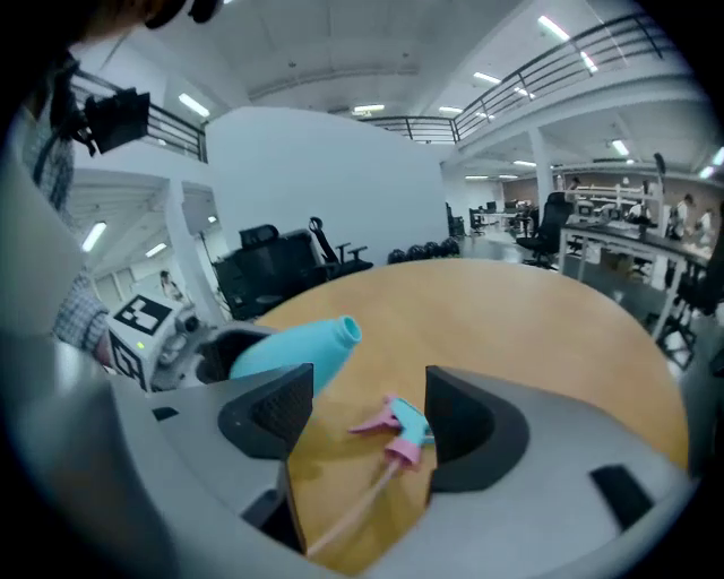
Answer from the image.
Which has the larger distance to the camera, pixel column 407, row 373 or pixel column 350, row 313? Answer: pixel column 350, row 313
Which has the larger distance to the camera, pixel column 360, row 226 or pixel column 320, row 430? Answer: pixel column 360, row 226
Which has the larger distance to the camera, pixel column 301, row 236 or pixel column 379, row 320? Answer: pixel column 301, row 236
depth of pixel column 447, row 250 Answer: around 2.806 m
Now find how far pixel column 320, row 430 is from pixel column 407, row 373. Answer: around 0.137 m
